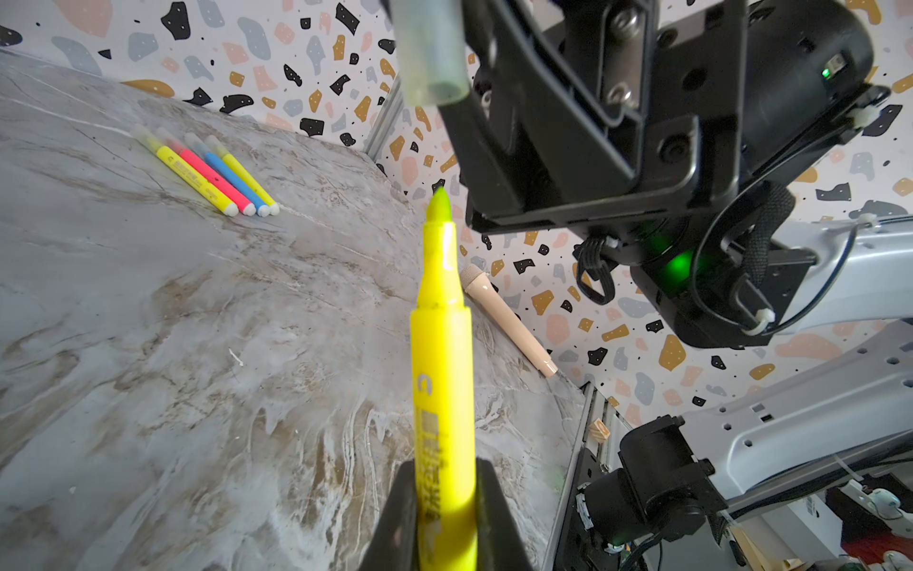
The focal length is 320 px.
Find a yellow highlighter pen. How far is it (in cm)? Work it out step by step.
Pixel: (442, 319)
Opposite edges: (412, 381), (472, 379)
Apparent size = √((472 - 412)² + (381 - 379)²) = 60 px
Real size ≈ 1.3 cm
Distance from the camera = focal length · real size / apparent size = 320 · 1.3 / 60 = 6.9 cm
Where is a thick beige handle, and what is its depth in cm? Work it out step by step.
Pixel: (480, 290)
Opposite edges: (473, 280), (556, 370)
Apparent size = √((556 - 473)² + (370 - 280)²) = 122 px
Real size ≈ 20.6 cm
Distance from the camera = focal length · real size / apparent size = 320 · 20.6 / 122 = 54.0 cm
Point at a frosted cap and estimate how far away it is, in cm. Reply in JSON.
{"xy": [140, 133], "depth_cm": 35.9}
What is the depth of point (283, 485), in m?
0.227
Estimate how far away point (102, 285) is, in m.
0.241
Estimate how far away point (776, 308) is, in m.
0.194
